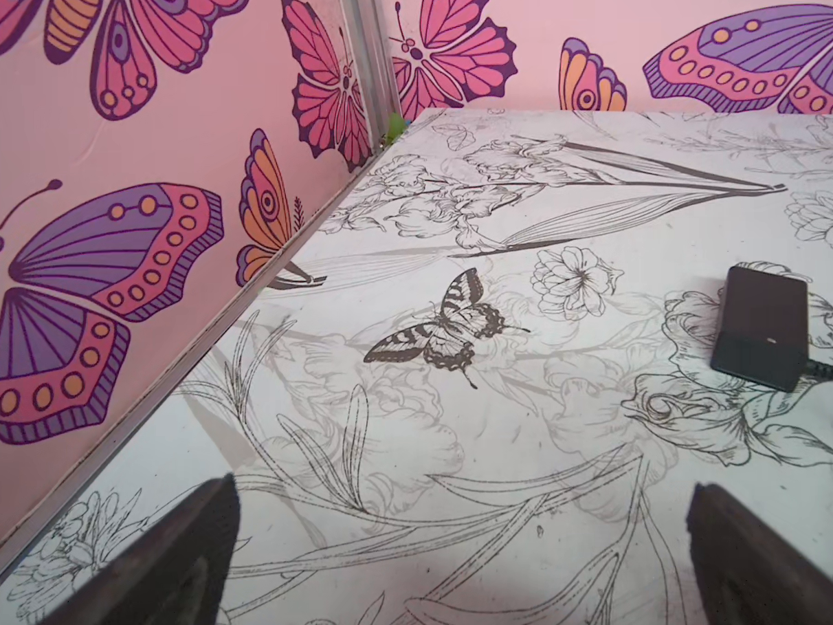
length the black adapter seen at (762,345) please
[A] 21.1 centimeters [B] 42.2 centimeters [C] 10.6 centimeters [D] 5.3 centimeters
[D]
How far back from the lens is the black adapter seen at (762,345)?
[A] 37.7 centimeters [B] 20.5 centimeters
[B]
